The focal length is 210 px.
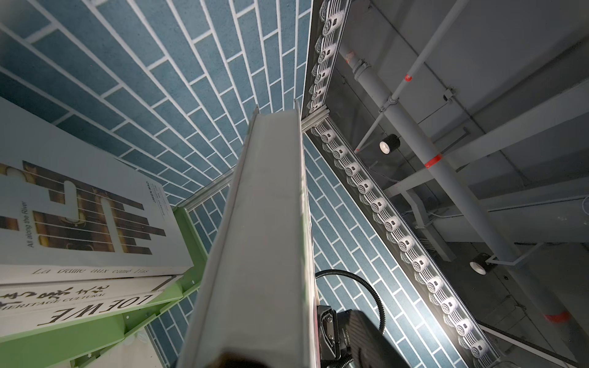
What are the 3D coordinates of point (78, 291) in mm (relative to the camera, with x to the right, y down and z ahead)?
(-214, 86, 211)

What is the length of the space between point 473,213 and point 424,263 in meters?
1.786

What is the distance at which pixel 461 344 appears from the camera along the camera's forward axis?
70.3 cm

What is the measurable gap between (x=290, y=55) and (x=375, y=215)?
22.19 inches

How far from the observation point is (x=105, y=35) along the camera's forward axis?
0.878 feet

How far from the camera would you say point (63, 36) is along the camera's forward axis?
0.247 meters

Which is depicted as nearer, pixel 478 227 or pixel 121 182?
pixel 121 182

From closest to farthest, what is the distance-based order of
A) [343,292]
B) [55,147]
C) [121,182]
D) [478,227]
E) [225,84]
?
1. [55,147]
2. [121,182]
3. [225,84]
4. [343,292]
5. [478,227]

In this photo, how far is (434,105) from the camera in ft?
8.488

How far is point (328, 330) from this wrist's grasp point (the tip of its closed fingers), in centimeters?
22.0

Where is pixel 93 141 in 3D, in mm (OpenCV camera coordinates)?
(-352, -103, 375)

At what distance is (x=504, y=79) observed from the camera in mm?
1916

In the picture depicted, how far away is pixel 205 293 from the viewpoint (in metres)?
0.077

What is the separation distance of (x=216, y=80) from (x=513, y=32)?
8.581 feet

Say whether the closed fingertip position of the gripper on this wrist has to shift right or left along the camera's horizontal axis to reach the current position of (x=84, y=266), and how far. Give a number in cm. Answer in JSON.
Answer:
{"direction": "left", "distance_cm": 18.6}

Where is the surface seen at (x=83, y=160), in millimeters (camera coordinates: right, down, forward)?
(-252, -49, 257)

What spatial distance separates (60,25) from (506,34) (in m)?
2.826

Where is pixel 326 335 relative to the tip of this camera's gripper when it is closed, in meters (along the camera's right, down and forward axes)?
(0.054, 0.114, 0.180)

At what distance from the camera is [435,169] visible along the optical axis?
80.77 inches

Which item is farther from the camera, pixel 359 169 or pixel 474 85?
pixel 474 85

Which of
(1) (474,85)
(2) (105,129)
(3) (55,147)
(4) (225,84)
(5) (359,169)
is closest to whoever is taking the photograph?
(3) (55,147)

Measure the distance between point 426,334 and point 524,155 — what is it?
2.500m

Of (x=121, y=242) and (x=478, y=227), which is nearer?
(x=121, y=242)

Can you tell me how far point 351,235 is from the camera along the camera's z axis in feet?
2.487

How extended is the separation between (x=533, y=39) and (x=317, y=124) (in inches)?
86.27

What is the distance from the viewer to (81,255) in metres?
0.192

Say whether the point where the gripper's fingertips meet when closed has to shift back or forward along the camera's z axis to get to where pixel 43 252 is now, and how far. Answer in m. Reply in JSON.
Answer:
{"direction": "forward", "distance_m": 0.071}
